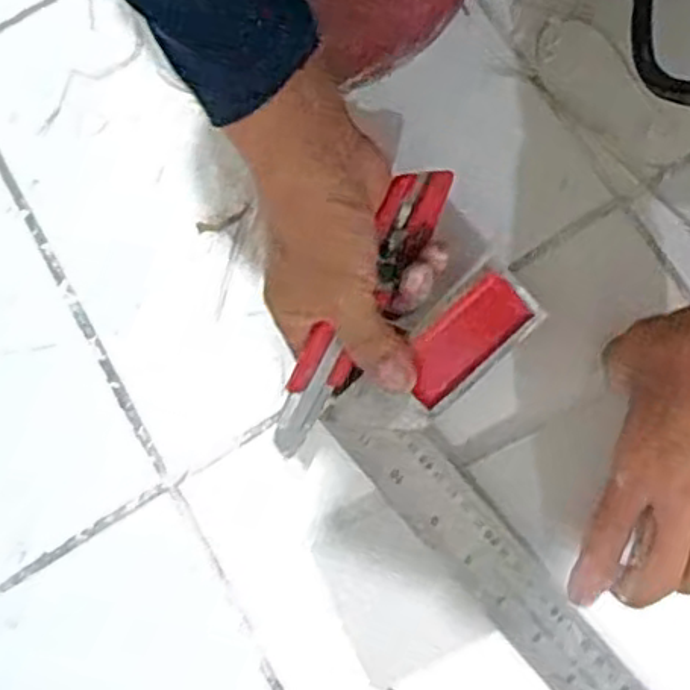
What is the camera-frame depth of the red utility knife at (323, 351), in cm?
45.5
